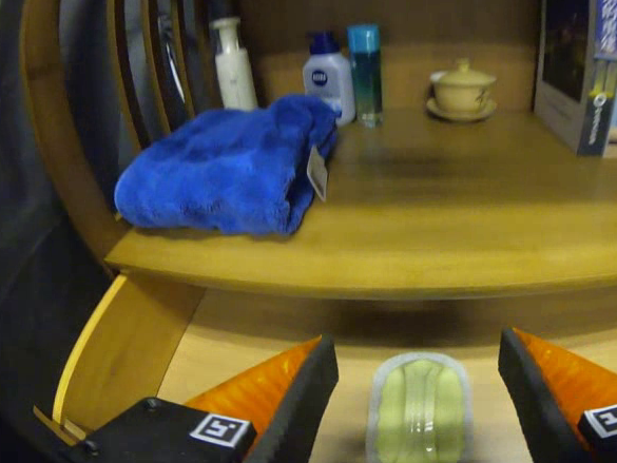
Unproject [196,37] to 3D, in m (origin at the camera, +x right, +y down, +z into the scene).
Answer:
(-0.152, -0.244, 0.328)

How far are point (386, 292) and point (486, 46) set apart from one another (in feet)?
1.258

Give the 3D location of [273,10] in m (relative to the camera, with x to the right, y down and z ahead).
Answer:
(-0.075, -0.332, 0.376)

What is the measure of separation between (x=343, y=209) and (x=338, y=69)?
210 mm

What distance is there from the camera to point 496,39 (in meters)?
0.323

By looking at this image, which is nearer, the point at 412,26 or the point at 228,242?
the point at 228,242

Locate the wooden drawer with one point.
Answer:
(127,343)

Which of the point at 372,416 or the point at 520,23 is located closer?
the point at 372,416

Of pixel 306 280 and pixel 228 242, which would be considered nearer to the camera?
pixel 306 280

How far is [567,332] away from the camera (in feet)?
0.727

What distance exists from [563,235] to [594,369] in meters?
0.130

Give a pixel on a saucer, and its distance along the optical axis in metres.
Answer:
(470, 117), 0.337 metres

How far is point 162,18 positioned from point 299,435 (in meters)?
0.390

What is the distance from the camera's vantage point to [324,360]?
138 millimetres

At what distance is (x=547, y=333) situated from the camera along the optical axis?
9.01 inches

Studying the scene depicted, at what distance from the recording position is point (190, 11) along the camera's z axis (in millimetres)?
299

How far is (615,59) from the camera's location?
17.1cm

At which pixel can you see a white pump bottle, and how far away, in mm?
(234, 63), 362 mm

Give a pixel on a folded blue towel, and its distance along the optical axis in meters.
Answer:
(227, 169), 0.218 meters

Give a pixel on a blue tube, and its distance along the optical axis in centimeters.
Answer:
[365,74], 34.1 centimeters

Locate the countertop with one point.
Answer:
(469, 232)

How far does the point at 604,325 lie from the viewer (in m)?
0.210

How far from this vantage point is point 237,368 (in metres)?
0.281
